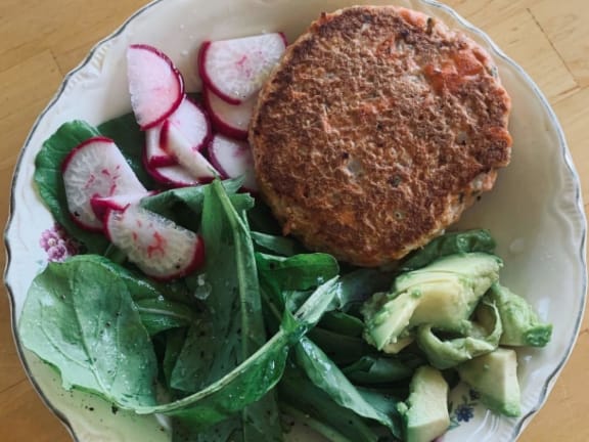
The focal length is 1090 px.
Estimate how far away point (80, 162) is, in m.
0.417
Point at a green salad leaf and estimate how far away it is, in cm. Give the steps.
Pixel: (90, 330)
Opposite edges: (43, 271), (147, 404)
Size in the image = sqrt((147 - 43)^2 + (404 - 271)^2) = 169 px
Actual size ≈ 6.0 cm
Distance from the camera = focal length * actual size / size in the image = 1090 * 6.0 / 169 = 38.7 cm
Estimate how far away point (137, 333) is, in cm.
39.6
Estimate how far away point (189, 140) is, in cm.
43.2
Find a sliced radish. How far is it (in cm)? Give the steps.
Pixel: (154, 242)
Opposite edges: (105, 218), (199, 265)
Size in the image = sqrt((199 - 105)^2 + (265 - 218)^2) = 105 px
Actual size ≈ 4.0 cm
Distance from the camera = focal length * actual size / size in the image = 1090 * 4.0 / 105 = 41.5 cm
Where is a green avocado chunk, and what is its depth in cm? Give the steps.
Pixel: (431, 298)
Opposite edges: (364, 330), (501, 263)
Size in the image = sqrt((501 - 364)^2 + (330 - 263)^2) = 153 px
Actual size ≈ 5.6 cm
Distance from the camera = focal length * actual size / size in the image = 1090 * 5.6 / 153 = 39.9 cm
